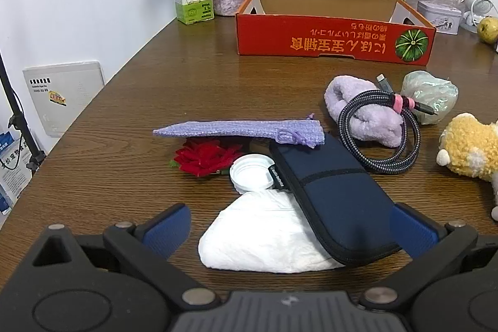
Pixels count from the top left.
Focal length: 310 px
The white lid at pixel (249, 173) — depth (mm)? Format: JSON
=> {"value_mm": 255}
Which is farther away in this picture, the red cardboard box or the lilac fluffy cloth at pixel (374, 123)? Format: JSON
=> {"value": "red cardboard box"}
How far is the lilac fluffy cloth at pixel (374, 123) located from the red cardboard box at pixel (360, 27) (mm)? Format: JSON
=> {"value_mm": 230}
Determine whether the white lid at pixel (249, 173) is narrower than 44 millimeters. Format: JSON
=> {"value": true}
